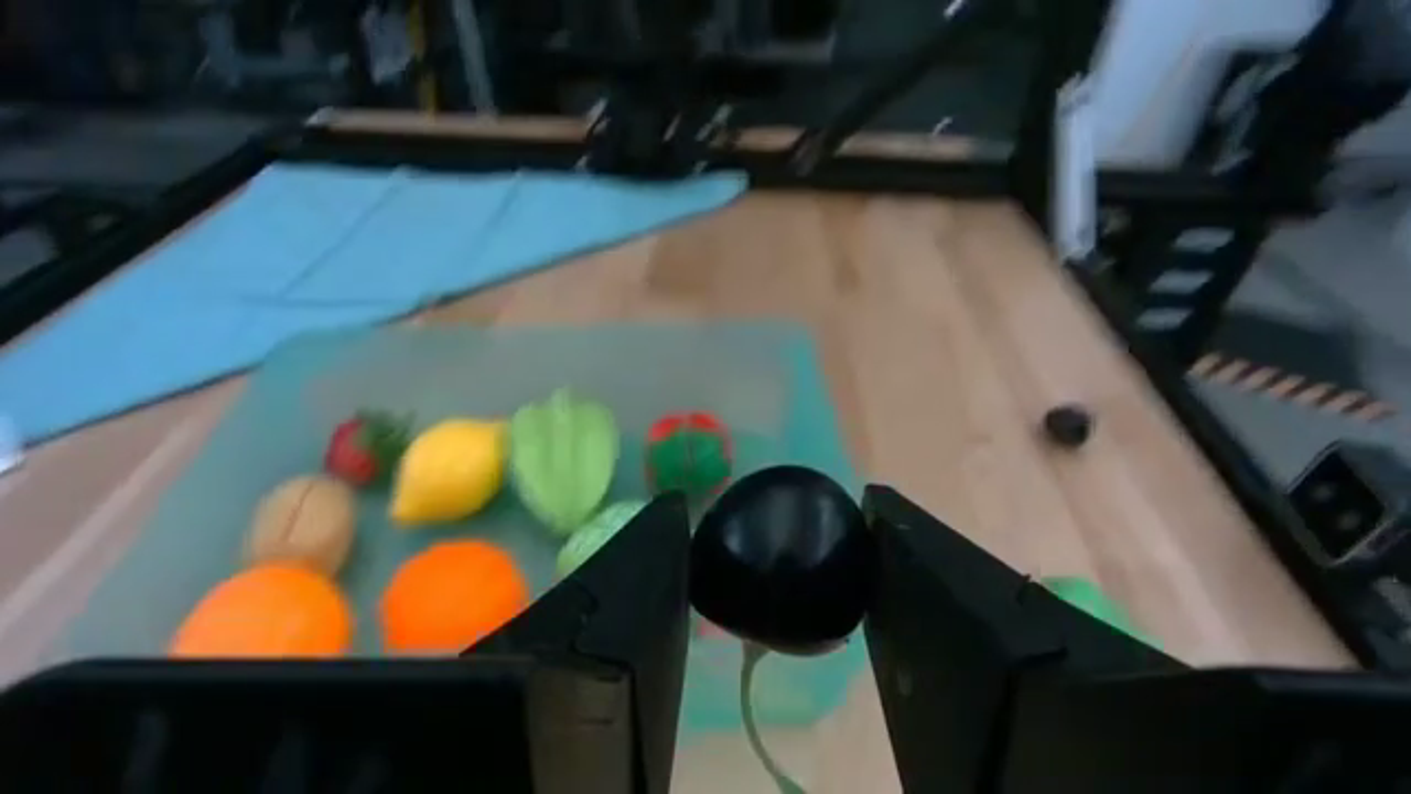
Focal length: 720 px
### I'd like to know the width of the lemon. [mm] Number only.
44

